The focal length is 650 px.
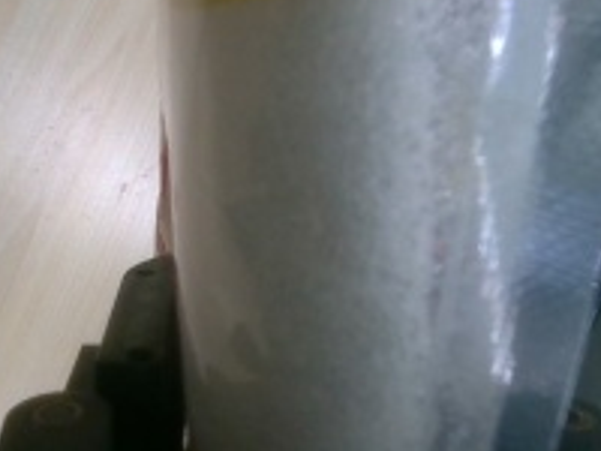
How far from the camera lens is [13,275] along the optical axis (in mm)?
285

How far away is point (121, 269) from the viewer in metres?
0.39

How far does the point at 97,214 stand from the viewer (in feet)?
1.11

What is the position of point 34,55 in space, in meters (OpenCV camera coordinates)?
(-0.103, -0.066, 0.245)

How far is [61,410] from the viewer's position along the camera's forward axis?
2.70 inches

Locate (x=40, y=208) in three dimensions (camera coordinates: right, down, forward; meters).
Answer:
(-0.119, -0.008, 0.286)

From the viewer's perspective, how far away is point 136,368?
0.242ft

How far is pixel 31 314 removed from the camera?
1.027ft

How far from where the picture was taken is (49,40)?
0.25 m

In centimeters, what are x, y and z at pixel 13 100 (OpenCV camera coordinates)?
(-11.1, -4.9, 24.3)

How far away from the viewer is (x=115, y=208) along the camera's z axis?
1.168 ft

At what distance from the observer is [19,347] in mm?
315
